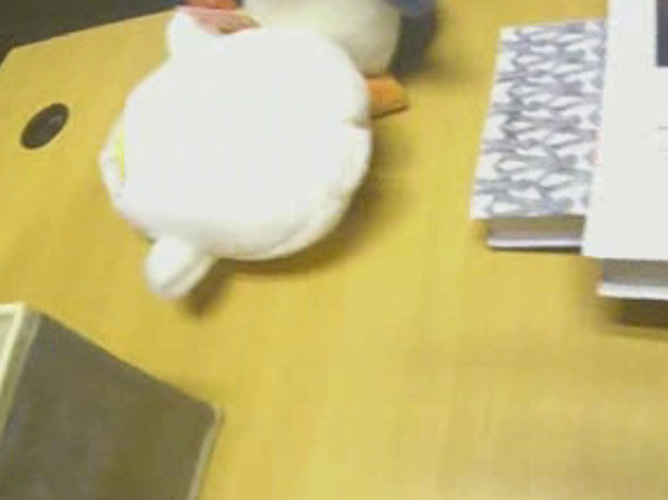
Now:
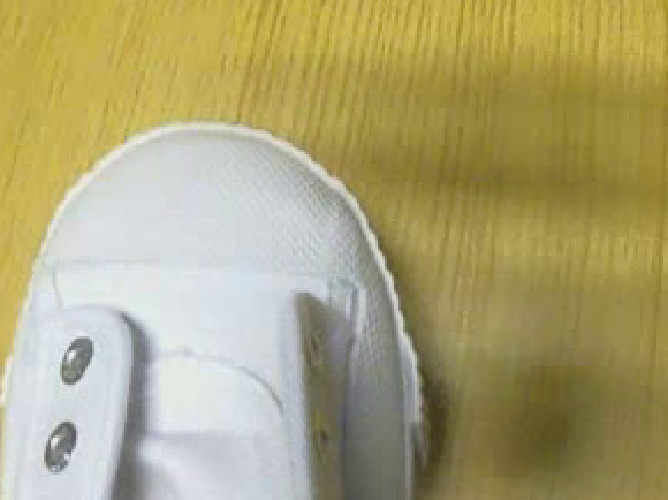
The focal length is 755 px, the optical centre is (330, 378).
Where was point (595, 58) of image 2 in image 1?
out of view
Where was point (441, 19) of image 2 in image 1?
out of view
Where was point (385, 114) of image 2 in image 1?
out of view
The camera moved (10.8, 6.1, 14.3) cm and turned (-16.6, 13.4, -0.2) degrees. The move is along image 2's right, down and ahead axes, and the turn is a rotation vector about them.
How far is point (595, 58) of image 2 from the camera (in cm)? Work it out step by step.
Match in image 1: out of view, so can't triangulate
Depth by eye ≈ 20.3 cm
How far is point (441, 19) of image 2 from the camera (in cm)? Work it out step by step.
Match in image 1: out of view, so can't triangulate
Depth by eye ≈ 21.1 cm
